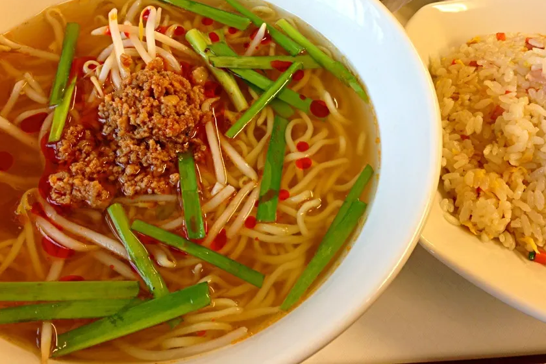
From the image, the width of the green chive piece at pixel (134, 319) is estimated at 1.0 centimetres.
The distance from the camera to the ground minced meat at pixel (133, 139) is 25.4 centimetres.
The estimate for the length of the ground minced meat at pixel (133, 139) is 8.0 centimetres.
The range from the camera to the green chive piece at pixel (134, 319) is 22.3 centimetres.
